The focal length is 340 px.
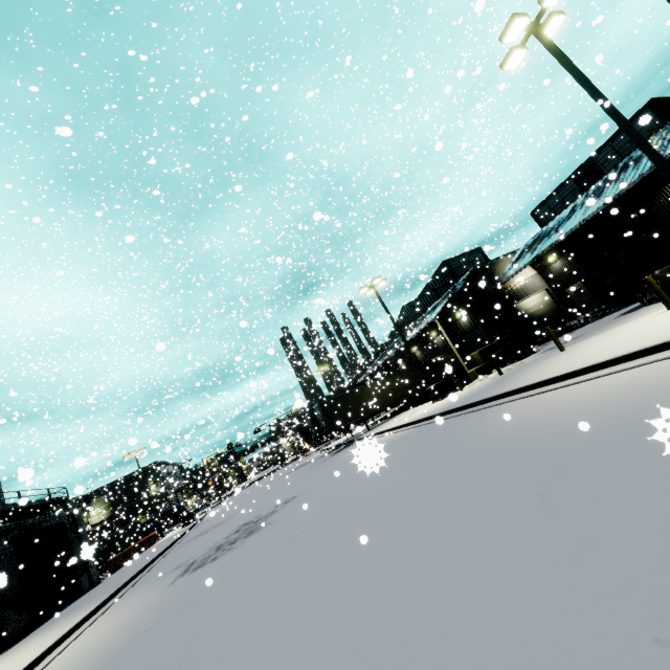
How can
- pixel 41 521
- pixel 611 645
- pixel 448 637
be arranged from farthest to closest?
pixel 41 521 → pixel 448 637 → pixel 611 645

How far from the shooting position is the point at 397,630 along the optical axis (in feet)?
10.1

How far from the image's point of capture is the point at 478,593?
2984mm

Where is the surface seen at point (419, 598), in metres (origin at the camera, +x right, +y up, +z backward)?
(0.85, -2.64, -3.37)

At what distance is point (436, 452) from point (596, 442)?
4.99m

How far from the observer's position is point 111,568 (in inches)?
935

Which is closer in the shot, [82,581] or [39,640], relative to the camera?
[39,640]

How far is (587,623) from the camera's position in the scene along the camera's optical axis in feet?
7.17

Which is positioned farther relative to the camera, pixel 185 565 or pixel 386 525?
pixel 185 565

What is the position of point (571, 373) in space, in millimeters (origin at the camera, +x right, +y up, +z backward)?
(6375, -1032, -9047)

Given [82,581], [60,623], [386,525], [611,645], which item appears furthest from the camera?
[82,581]

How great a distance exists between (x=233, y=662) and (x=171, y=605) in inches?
223

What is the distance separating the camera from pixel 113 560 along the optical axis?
24.5 metres

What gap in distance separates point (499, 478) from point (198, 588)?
312 inches

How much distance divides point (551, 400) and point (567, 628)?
7.23m

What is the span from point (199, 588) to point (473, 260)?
3309 centimetres

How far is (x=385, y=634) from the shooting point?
3096 millimetres

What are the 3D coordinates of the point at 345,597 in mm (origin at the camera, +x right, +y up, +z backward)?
(136, -3241, -4141)

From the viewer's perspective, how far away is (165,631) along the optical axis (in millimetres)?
6469

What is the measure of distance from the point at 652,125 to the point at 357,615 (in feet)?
108

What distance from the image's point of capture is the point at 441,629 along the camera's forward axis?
2.80m

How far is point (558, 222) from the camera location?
24891 mm

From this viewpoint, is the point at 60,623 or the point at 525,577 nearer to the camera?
the point at 525,577
